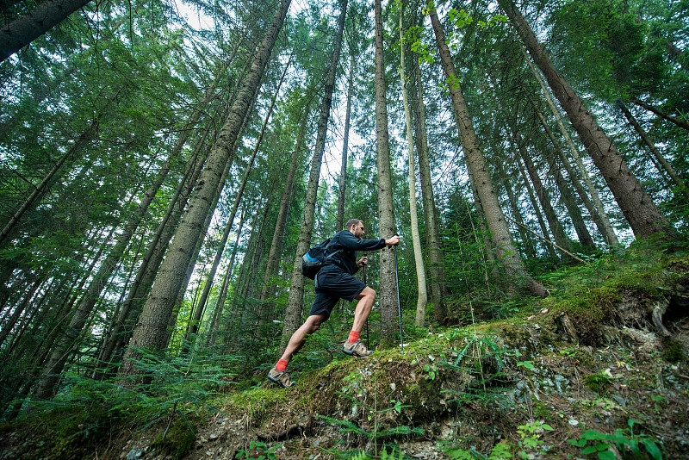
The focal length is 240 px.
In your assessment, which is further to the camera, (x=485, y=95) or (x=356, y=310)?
(x=485, y=95)

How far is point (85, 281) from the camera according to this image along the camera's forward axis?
273 inches

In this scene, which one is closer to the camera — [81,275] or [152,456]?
[152,456]

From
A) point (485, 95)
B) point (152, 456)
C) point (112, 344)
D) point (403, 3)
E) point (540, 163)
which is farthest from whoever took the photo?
point (485, 95)

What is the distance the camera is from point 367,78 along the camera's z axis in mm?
12320

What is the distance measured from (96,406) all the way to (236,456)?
1.57 m

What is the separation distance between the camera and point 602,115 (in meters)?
13.4

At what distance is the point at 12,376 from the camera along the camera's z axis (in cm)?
406

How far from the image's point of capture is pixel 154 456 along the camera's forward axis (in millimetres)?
2156

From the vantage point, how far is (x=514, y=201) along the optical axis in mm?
12812

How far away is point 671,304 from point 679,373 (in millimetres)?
903

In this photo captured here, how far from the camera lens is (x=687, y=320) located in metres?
2.28

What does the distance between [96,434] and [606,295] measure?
543 centimetres

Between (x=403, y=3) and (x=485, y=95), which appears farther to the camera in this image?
(x=485, y=95)

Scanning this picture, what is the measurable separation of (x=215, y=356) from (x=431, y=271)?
7207mm

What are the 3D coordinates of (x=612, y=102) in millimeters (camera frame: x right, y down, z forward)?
(9335, -4450, 8359)

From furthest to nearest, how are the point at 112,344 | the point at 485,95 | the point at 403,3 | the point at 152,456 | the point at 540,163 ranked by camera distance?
the point at 485,95 > the point at 540,163 > the point at 403,3 > the point at 112,344 > the point at 152,456

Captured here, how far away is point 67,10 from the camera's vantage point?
3.51 m

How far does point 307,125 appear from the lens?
401 inches

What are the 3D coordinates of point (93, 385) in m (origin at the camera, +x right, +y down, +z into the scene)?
(-2.46, 1.52, 2.35)

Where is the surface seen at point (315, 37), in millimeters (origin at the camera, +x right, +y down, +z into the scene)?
(-1279, -8532, 10648)

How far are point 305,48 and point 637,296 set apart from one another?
11.6 m

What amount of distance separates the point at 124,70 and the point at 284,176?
6928mm
